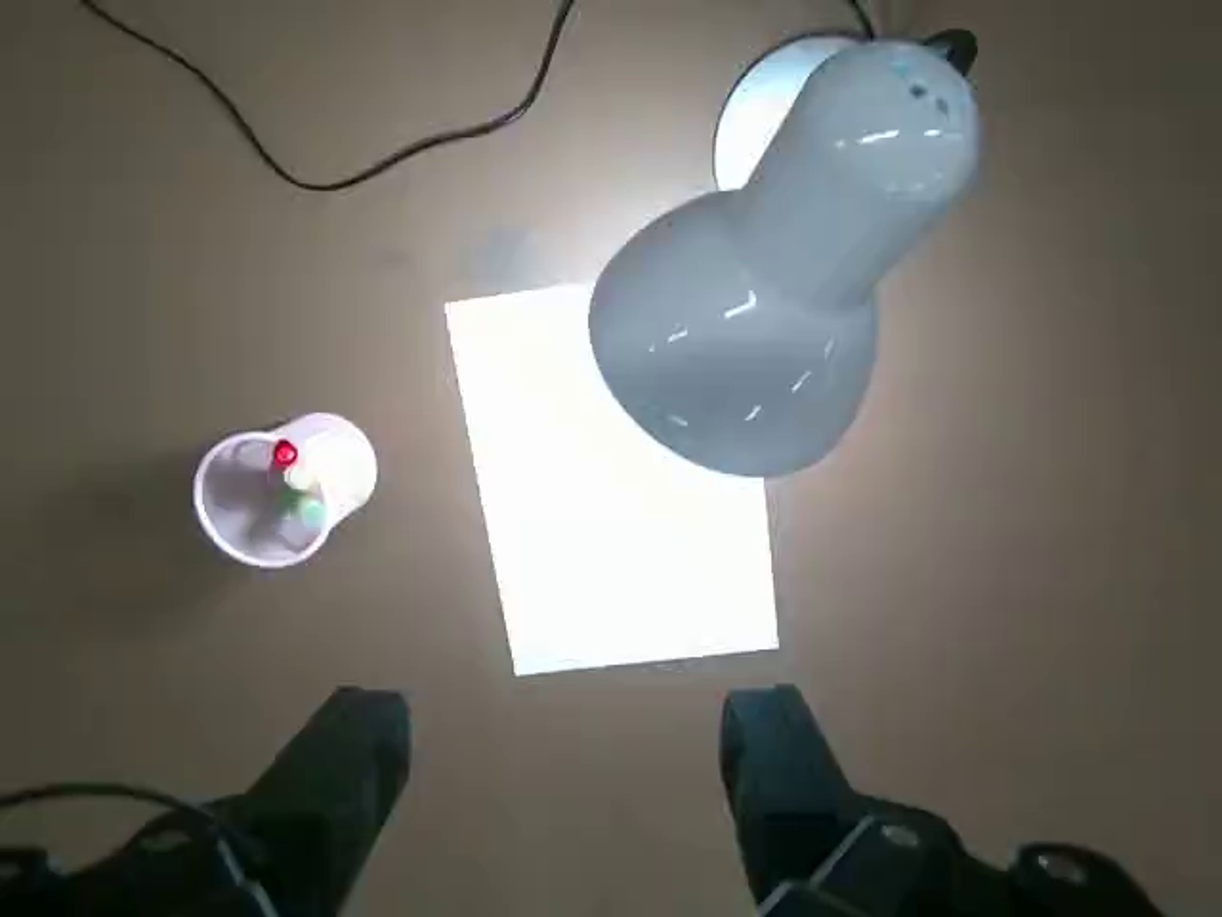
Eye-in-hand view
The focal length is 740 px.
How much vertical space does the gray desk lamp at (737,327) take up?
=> It stands 34.0 cm high.
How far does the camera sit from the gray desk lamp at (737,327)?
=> It's about 23.6 cm away.
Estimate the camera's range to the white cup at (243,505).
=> I'd estimate 51.3 cm.
